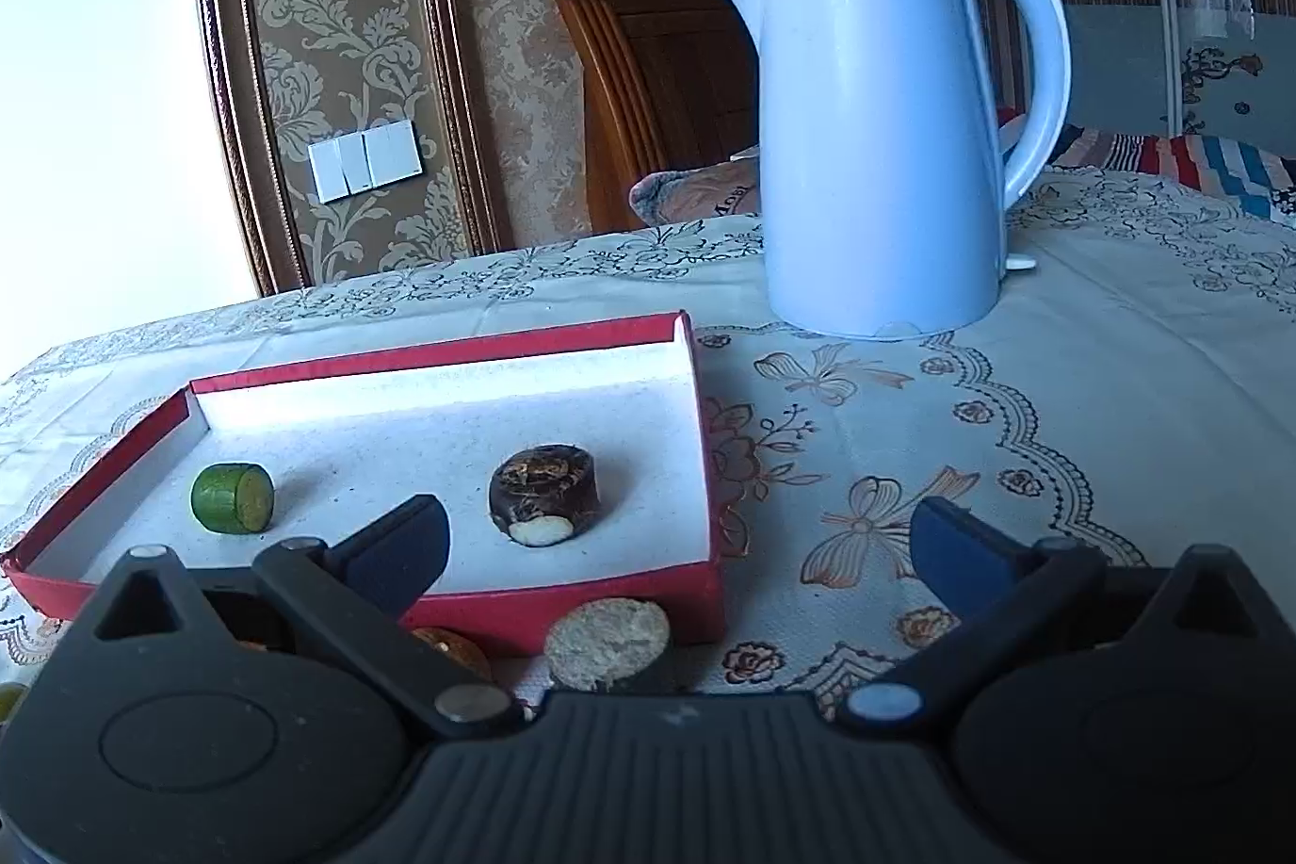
Would someone be mistaken to describe the pale blue electric kettle as bigger than the dark-skinned pale-topped cane stub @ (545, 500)?
A) yes
B) no
B

Is the arm more likely to bump nearby things while moving the dark-skinned pale-topped cane stub than while moving the pale blue electric kettle?
A) no
B) yes
A

With depth measured from the camera, does `depth(the dark-skinned pale-topped cane stub) < depth(the dark cylindrical chunk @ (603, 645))` hold?
A) yes
B) no
B

Pushing the pale blue electric kettle leftward: does that bring it nearer the image centre?
A) no
B) yes
B

Trimming the picture from its left side, which would disappear sooner: the dark-skinned pale-topped cane stub or the pale blue electric kettle?
A) the pale blue electric kettle
B) the dark-skinned pale-topped cane stub
B

